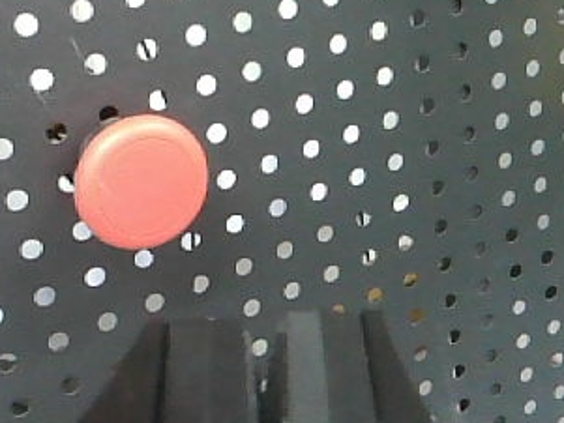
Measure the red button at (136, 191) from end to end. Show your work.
Actual size ~ 3.8 cm
Endpoints: (111, 244), (171, 119)
Size in pixels = sqrt((171 - 111)**2 + (244 - 119)**2) = 139 px
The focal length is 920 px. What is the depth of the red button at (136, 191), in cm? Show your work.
Distance = focal length * actual size / size in pixels = 920 * 3.8 / 139 = 25.2 cm
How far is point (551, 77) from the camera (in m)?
0.339
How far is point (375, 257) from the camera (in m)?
0.324
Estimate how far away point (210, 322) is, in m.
0.108
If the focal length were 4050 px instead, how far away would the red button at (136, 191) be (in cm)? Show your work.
Distance = focal length * actual size / size in pixels = 4050 * 3.8 / 139 = 110.7 cm
